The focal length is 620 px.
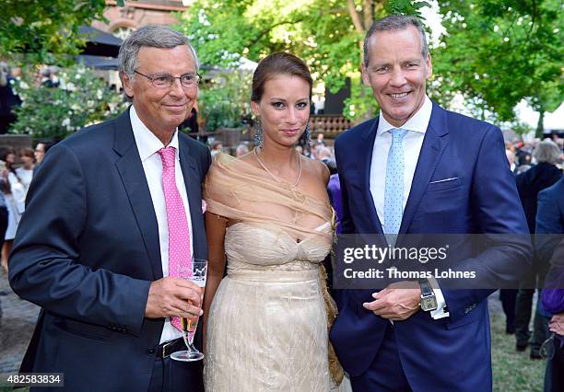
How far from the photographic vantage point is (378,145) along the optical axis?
334 centimetres

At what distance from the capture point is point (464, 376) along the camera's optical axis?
304 centimetres

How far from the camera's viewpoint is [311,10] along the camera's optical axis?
1908 cm

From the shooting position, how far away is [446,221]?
2.99 metres

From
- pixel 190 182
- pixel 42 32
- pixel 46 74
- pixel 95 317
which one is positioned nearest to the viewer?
pixel 95 317

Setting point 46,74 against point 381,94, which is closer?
point 381,94

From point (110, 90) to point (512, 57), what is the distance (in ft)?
28.6

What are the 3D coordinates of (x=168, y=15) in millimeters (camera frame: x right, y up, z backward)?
(-6072, 9661, -33188)

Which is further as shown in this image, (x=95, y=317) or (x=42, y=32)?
(x=42, y=32)

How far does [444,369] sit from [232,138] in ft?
46.9

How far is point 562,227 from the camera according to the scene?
15.8ft

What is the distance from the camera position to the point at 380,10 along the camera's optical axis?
17.4 m

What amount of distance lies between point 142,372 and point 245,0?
19092mm

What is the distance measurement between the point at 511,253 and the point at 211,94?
16.6 m

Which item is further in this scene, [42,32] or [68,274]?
[42,32]

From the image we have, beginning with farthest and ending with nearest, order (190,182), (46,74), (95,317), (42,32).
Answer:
1. (46,74)
2. (42,32)
3. (190,182)
4. (95,317)

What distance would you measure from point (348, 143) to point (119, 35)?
1209 inches

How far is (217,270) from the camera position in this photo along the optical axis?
3711 millimetres

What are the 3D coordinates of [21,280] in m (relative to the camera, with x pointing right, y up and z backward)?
(-1.09, -0.35, -2.61)

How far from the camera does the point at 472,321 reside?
3.09 meters

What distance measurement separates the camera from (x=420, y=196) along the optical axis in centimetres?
299

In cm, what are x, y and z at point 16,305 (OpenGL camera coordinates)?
(-398, -163, -930)

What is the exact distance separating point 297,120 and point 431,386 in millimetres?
1625
